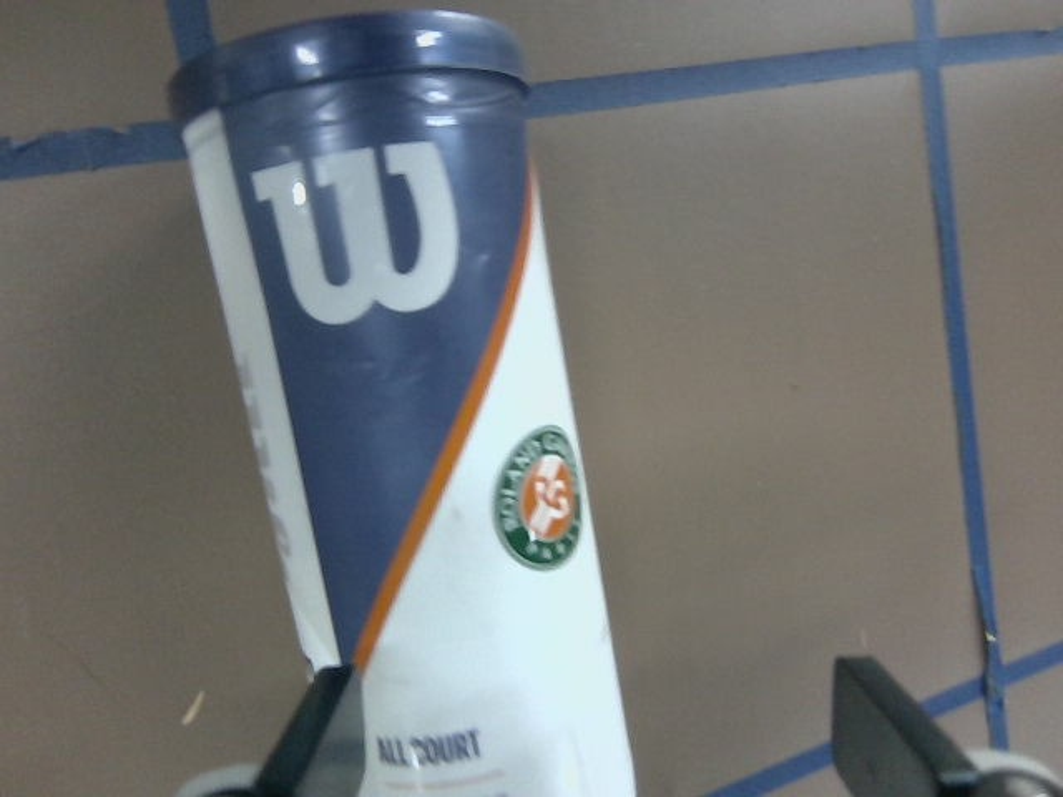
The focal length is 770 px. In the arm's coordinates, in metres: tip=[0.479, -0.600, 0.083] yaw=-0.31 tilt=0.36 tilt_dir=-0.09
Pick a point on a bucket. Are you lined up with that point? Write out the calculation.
Bucket: at (417, 467)
Going straight down, the gripper lands at: (567, 655)
Gap right in the picture ≈ -0.033 m
Gap up in the picture ≈ 0.045 m
Picture right, in the arm's axes = (cos(yaw), sin(yaw)) = (cos(-0.31), sin(-0.31)) = (0.952, -0.305)
Picture up, in the arm's axes = (-sin(yaw), cos(yaw)) = (0.305, 0.952)
Move = gap right * picture right + gap up * picture up = -0.033 * (0.952, -0.305) + 0.045 * (0.305, 0.952) = (-0.018, 0.053) m
New position = tip + move = (0.479, -0.600) + (-0.018, 0.053) = (0.461, -0.547) m
Length of the move = sqrt((-0.018)^2 + 0.053^2) = 0.056 m
Lined up (within 0.02 m)? 0.056 >= 0.02, so no
